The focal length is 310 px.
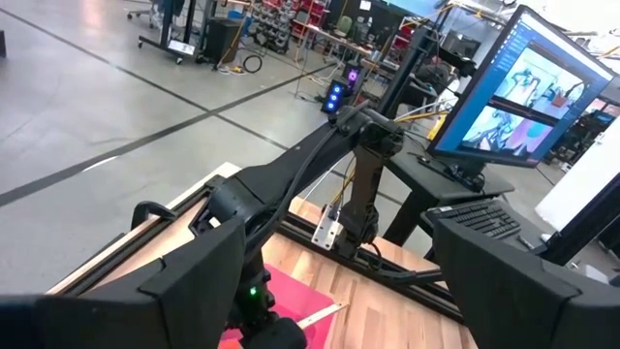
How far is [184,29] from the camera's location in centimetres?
401.5

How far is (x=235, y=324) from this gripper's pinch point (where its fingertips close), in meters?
0.359

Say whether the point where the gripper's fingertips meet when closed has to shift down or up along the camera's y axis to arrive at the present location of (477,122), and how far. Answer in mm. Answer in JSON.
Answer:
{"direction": "up", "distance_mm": 184}

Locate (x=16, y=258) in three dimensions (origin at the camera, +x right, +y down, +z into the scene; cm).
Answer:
(-124.7, 34.1, 131.0)

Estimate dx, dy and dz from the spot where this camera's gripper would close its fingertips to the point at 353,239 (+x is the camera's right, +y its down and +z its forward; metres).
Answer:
(0.083, 0.125, 0.616)

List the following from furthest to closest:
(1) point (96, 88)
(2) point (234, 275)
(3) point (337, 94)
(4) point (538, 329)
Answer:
(3) point (337, 94)
(1) point (96, 88)
(2) point (234, 275)
(4) point (538, 329)

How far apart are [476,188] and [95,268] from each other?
3.616 feet

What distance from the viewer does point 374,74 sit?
15.189ft

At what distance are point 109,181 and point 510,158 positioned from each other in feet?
6.817

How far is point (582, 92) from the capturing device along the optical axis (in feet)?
3.526

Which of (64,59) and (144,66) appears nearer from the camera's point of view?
(64,59)

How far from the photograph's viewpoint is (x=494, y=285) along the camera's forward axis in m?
0.076

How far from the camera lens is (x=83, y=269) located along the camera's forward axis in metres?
0.494

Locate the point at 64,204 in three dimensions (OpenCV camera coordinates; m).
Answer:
(-1.299, 0.140, 1.623)

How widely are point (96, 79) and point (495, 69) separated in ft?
10.566

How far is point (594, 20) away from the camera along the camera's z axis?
2794 mm

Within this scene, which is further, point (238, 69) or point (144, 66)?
point (238, 69)

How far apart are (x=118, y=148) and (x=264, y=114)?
1.682m

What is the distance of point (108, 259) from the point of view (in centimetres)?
52.5

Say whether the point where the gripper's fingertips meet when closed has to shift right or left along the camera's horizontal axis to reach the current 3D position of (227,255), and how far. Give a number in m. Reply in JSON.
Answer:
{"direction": "left", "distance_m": 0.034}

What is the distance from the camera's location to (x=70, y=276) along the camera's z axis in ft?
1.575

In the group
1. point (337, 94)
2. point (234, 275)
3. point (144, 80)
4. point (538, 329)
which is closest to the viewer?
point (538, 329)

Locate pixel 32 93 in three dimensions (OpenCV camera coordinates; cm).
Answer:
(-208.7, -62.4, 231.1)

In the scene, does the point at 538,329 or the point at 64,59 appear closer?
the point at 538,329

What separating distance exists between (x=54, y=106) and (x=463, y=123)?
2.731m

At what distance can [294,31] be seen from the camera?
525.8 centimetres

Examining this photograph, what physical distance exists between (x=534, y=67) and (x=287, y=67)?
4933 mm
